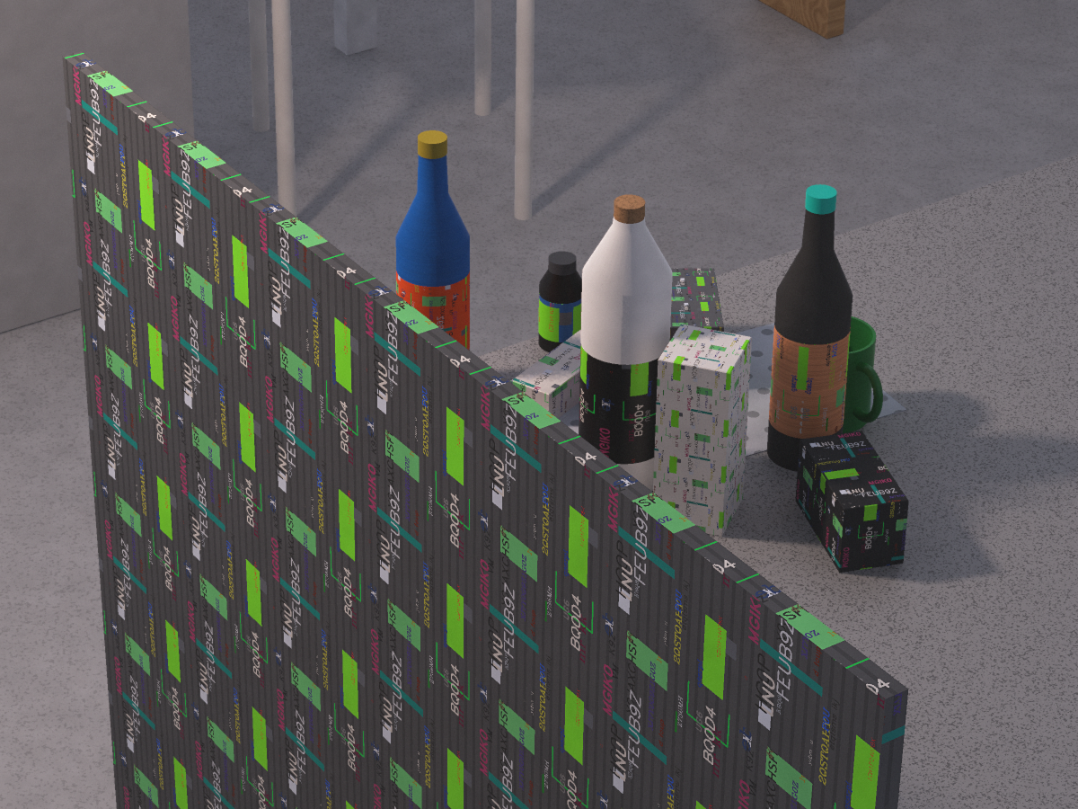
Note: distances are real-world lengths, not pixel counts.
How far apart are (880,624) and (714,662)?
2.411 ft

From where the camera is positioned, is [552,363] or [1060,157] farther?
[1060,157]

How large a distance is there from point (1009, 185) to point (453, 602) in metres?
1.38

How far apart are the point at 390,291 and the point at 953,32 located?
3319mm

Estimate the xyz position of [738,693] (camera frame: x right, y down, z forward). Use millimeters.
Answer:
(143, 207, 2276)

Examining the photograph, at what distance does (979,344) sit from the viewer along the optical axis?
3.45 meters

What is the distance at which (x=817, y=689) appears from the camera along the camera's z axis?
2188 millimetres

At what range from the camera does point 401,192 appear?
16.990 feet

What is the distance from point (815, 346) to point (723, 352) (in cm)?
13.1

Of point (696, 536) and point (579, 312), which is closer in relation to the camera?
point (696, 536)

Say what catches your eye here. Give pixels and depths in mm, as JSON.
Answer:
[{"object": "bottle", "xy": [623, 340], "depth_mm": 3081}]

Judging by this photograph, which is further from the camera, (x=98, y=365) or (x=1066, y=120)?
(x=1066, y=120)

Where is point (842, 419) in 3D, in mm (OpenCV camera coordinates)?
(307, 15, 3215)

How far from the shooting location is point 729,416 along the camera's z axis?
3.06m

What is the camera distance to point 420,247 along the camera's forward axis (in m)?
3.22

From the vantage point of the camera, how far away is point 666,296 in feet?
10.10

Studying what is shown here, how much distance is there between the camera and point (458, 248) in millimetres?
3225

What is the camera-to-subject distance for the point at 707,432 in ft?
10.06
